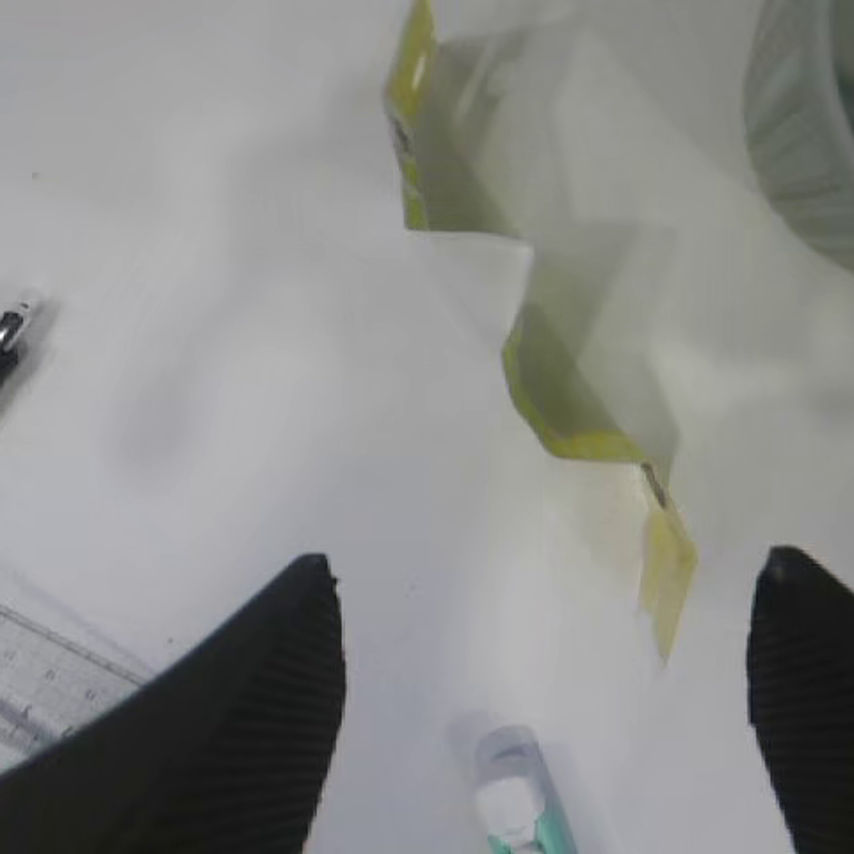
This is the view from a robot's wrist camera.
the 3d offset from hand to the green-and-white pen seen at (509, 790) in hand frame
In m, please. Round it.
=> left by 0.01, then down by 0.09, then forward by 0.05
